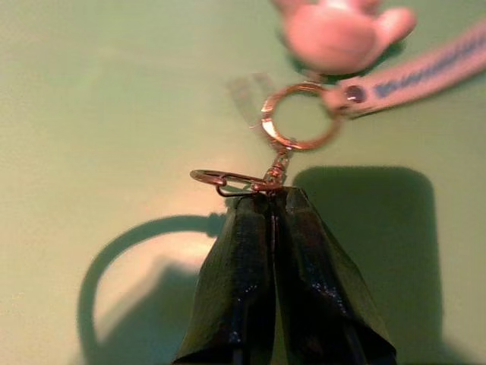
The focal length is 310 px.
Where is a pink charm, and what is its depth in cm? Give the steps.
Pixel: (338, 30)
Opposite edges: (285, 37), (404, 37)
Apparent span = 404 - 285 = 119 px
Real span ~ 4.7 cm
Depth = focal length * real span / apparent span = 310 * 4.7 / 119 = 12.2 cm
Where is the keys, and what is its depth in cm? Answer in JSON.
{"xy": [300, 118], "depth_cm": 11.9}
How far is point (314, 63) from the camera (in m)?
0.117
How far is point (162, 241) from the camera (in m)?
0.109
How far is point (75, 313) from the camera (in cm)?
10.3
